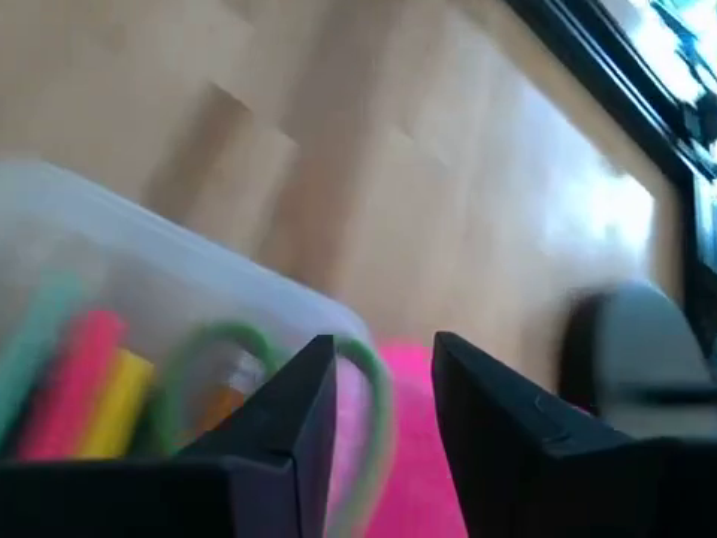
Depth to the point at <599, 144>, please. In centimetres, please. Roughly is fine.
39 centimetres
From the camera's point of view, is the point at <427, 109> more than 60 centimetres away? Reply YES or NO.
NO
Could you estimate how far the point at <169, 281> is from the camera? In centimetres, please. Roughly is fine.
17 centimetres
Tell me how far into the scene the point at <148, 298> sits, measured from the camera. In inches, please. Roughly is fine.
6 inches
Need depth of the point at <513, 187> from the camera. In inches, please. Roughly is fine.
12 inches
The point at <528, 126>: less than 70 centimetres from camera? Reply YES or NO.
YES
